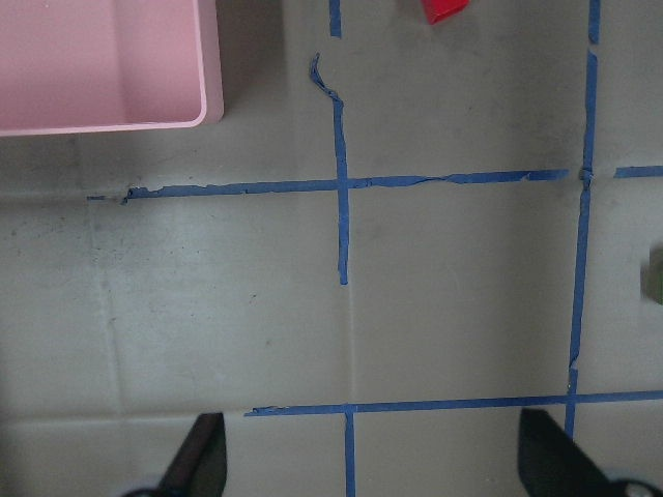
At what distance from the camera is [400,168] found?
0.47m

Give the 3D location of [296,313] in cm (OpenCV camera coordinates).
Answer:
(-3.8, 6.7, 49.8)

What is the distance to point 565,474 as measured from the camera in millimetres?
115

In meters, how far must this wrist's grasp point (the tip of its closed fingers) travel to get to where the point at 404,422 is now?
0.39

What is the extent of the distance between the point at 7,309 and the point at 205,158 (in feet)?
0.86

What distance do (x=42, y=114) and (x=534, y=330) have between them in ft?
1.74

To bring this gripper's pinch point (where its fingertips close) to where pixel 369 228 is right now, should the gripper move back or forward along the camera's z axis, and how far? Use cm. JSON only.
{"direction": "forward", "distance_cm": 32.0}

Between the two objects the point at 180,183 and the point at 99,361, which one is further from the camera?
the point at 99,361

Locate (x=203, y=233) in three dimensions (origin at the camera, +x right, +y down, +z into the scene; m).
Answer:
(-0.130, -0.015, 0.480)

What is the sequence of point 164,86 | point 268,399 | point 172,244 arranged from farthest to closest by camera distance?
point 268,399
point 172,244
point 164,86

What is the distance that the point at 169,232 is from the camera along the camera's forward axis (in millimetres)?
480

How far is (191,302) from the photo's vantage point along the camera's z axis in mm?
495

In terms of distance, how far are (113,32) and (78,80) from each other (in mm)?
55

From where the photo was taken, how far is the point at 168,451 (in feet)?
1.74

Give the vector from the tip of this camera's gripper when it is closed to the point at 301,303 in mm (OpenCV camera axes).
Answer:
(-44, -1, 335)

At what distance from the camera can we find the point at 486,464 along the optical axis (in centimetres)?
53.3

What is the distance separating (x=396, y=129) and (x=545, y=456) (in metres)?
0.37

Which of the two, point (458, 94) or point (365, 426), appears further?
point (365, 426)

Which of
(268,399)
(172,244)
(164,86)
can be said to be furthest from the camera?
(268,399)

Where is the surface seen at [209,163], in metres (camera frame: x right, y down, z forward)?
(-0.120, -0.083, 0.466)

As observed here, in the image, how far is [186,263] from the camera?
48.6cm

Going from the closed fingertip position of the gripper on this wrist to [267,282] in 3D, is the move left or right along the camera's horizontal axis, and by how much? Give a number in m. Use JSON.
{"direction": "left", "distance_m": 0.079}

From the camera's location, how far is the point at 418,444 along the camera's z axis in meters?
0.53

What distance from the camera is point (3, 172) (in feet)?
1.53

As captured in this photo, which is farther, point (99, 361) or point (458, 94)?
point (99, 361)

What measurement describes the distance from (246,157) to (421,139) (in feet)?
0.56

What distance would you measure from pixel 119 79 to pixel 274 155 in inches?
6.22
